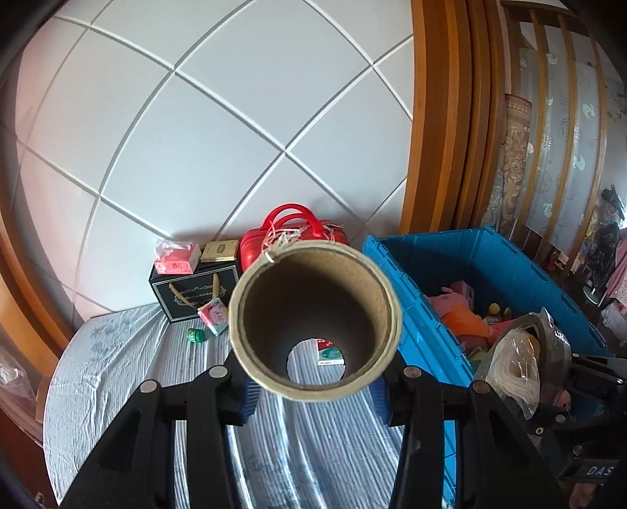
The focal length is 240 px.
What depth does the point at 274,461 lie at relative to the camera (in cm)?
37.4

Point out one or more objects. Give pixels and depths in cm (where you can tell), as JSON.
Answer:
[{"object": "pink pack", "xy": [176, 258], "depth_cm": 56.9}, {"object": "black gift box", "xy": [192, 289], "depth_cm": 64.0}, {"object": "striped sheet", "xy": [117, 372]}, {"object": "blue crate", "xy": [431, 239], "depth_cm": 53.1}, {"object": "brown cardboard tube", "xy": [313, 286], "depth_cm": 8.6}]

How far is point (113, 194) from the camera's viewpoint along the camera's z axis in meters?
0.512

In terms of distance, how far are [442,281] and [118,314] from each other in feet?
3.681

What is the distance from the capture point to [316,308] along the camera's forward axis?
4.00 inches

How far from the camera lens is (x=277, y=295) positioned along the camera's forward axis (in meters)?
0.082

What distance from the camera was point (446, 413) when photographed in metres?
0.062

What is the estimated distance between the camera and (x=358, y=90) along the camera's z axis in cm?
60.9

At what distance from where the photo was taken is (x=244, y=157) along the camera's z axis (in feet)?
2.056

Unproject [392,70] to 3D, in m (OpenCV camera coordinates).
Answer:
(0.271, -0.664, 0.588)

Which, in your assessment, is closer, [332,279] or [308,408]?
[332,279]

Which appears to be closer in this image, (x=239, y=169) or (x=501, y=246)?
(x=501, y=246)

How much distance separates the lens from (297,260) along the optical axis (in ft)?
0.241

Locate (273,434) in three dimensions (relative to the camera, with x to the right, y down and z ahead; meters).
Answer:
(-0.086, 0.370, 0.428)

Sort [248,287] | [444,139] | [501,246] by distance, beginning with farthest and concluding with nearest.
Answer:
[444,139] → [501,246] → [248,287]

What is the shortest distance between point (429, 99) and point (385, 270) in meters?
0.617

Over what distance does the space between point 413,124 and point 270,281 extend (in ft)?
2.762

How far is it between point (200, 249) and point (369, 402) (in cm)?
60.6
